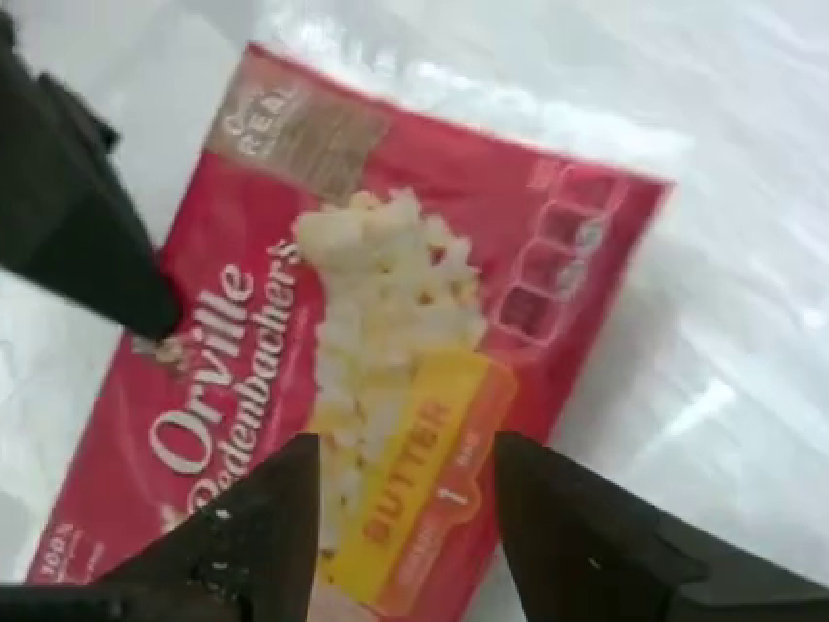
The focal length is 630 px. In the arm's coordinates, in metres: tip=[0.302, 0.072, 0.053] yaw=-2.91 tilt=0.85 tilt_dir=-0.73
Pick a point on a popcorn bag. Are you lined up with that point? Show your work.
Popcorn bag: pixel (400, 249)
Going straight down, the gripper lands at: (471, 473)
Error right in the picture ≈ -0.007 m
Error up in the picture ≈ 0.048 m
Picture right, in the arm's axes = (cos(yaw), sin(yaw)) = (cos(-2.91), sin(-2.91)) = (-0.973, -0.230)
Picture up, in the arm's axes = (-sin(yaw), cos(yaw)) = (0.230, -0.973)
Move = error right * picture right + error up * picture up = -0.007 * (-0.973, -0.230) + 0.048 * (0.230, -0.973) = (0.018, -0.045) m
Goal = tip + move = (0.302, 0.072) + (0.018, -0.045) = (0.320, 0.027) m
Length of the move = sqrt(0.018^2 + (-0.045)^2) = 0.048 m
Lined up (within 0.02 m)? 0.048 >= 0.02, so no
